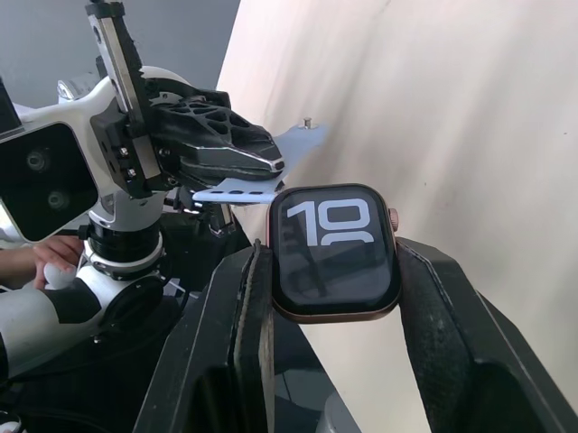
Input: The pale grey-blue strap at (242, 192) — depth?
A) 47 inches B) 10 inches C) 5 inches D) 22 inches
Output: C) 5 inches
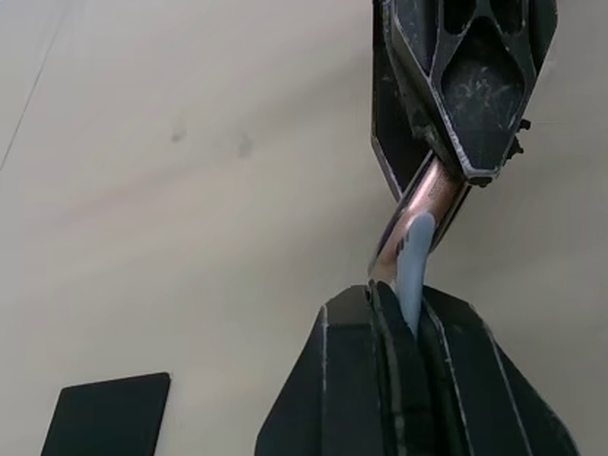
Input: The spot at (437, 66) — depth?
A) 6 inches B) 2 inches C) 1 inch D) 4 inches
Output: D) 4 inches
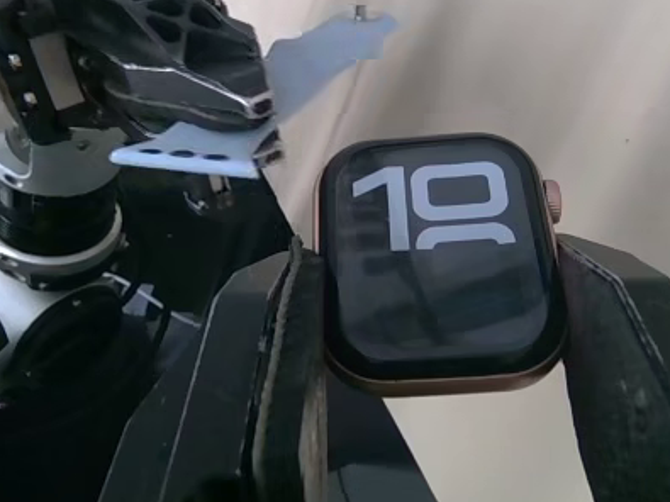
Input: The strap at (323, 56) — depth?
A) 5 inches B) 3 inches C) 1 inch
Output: A) 5 inches
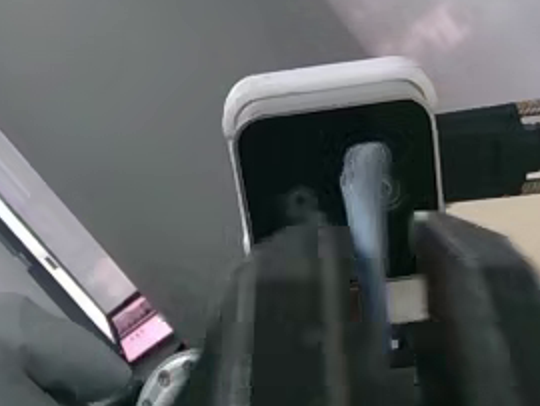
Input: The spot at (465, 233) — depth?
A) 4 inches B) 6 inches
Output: A) 4 inches
